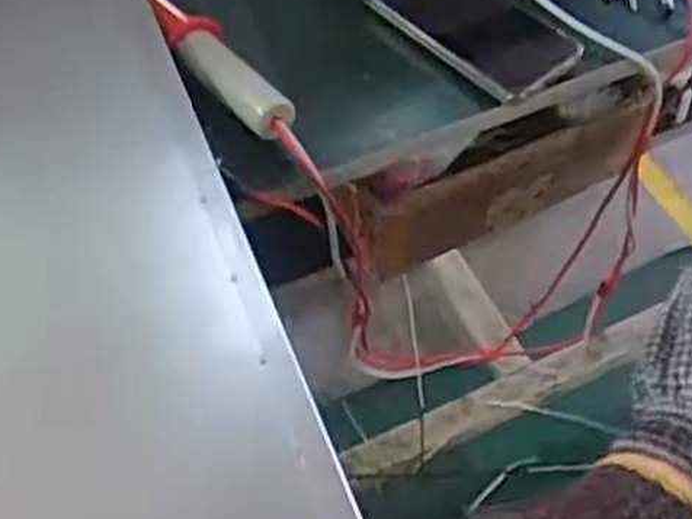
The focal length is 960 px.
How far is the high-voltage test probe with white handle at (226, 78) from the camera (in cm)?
63.4
